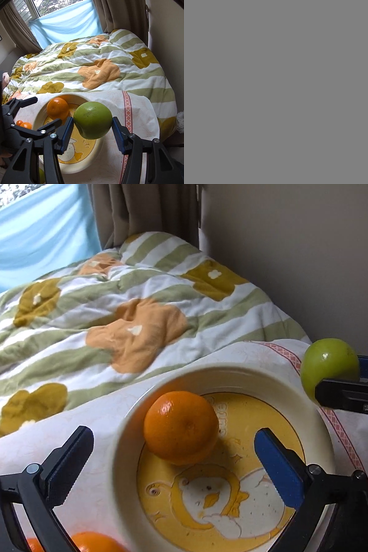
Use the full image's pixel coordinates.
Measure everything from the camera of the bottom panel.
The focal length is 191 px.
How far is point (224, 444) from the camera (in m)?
0.16
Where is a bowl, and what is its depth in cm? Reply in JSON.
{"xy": [126, 431], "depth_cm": 14.3}
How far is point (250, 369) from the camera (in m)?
0.17
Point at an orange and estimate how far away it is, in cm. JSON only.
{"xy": [181, 427], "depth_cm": 12.6}
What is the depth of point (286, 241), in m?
0.53
